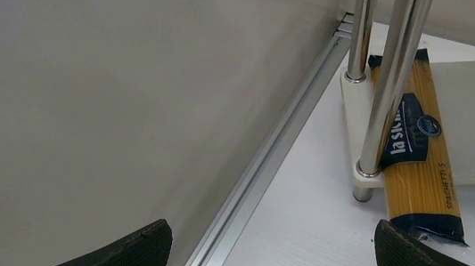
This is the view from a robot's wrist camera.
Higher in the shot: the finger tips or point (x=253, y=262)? The finger tips
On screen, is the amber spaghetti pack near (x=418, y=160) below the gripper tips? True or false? False
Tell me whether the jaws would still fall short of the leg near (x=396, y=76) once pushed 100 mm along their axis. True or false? True
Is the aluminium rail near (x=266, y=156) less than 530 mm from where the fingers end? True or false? True
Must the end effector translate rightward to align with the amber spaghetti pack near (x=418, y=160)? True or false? True
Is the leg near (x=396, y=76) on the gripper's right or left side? Right
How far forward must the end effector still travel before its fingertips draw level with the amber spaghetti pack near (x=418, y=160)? 189 mm
